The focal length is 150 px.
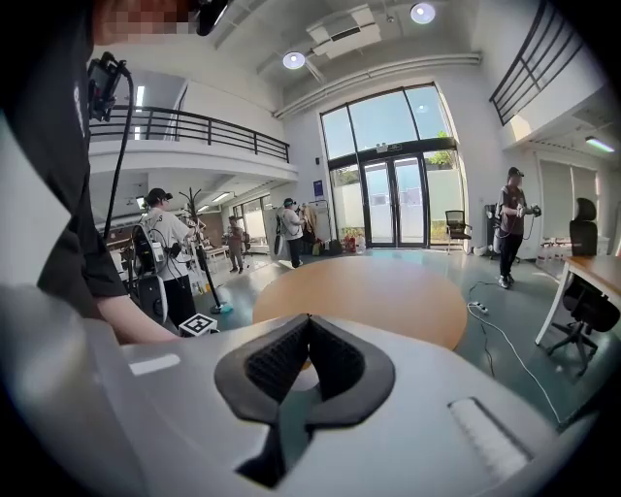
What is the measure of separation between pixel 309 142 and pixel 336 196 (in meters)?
1.921

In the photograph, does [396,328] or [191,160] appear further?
[191,160]

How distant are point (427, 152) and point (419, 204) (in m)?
1.322

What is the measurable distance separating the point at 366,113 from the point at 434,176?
100.05 inches

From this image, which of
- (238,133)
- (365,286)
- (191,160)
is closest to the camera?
(365,286)

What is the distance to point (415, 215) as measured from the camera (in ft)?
10.569

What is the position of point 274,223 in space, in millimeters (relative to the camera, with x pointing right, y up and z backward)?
(-1230, 698, -4809)

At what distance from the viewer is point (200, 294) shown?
2.457 m

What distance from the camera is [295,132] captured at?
4.153 m

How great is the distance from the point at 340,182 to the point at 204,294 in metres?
4.416

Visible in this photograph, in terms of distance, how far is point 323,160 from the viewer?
390.2 cm

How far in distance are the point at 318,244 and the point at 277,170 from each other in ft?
7.852

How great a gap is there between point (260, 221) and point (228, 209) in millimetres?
1760

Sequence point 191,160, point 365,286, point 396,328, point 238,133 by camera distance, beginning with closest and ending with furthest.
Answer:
point 396,328, point 365,286, point 191,160, point 238,133

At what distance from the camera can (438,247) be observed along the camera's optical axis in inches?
118.24

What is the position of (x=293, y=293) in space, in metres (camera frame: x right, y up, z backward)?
(-0.088, -0.252, -0.725)

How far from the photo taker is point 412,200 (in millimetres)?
3176

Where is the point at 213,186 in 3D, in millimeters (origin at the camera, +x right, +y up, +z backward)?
(-2982, 1778, -3870)

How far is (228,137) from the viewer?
2.888 meters

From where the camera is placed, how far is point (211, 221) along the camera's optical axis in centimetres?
579.3

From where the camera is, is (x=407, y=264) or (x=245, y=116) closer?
(x=407, y=264)

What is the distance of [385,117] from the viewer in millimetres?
2944

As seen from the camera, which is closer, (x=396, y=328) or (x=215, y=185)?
(x=396, y=328)
